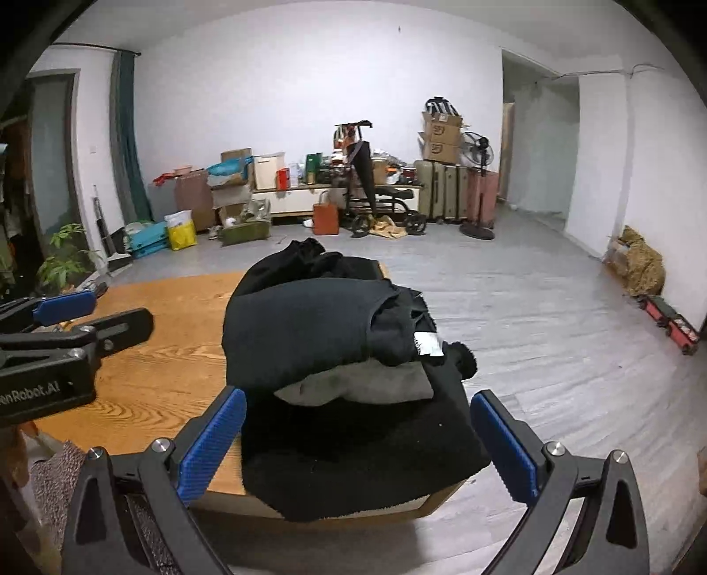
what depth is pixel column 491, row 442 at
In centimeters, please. 9.7cm.
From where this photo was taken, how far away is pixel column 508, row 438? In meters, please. 0.084m.
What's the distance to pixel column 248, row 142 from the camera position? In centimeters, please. 259.6cm.
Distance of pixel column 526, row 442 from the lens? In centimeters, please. 7.7cm.
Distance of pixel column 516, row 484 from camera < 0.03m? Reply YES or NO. NO.
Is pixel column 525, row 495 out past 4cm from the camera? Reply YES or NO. YES.
